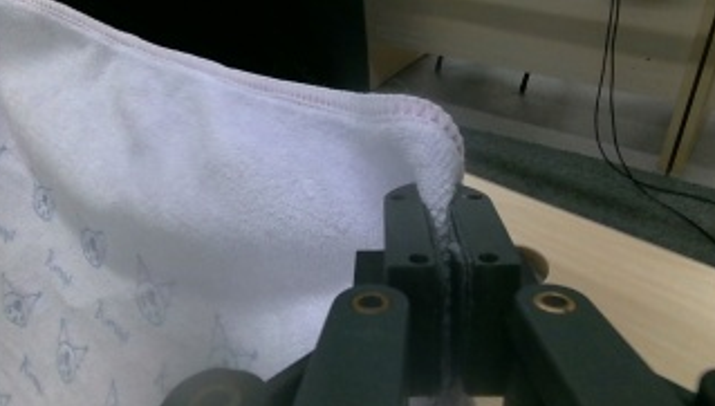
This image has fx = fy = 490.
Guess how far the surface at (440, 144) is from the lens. 11.9 cm
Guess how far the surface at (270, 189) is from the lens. 14.5 cm
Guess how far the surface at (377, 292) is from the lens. 7.2 cm
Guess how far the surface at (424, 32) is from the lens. 167.1 cm
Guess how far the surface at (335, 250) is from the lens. 13.8 cm
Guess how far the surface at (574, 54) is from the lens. 136.0 cm
